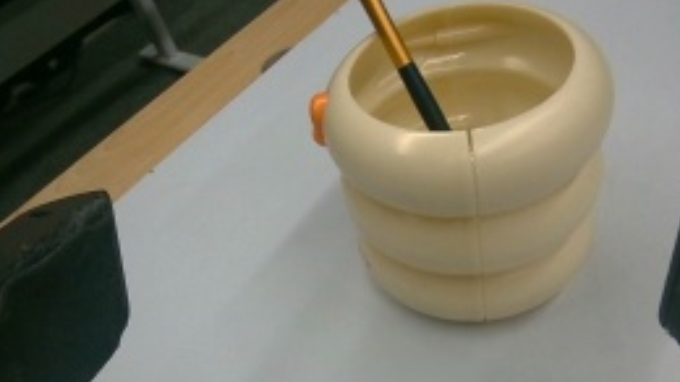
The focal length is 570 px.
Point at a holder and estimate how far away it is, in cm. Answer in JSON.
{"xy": [477, 171], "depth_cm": 17.8}
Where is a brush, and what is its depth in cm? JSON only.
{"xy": [401, 53], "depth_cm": 21.8}
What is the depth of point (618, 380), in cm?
21.5
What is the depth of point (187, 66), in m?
1.70
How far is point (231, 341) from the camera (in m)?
0.27
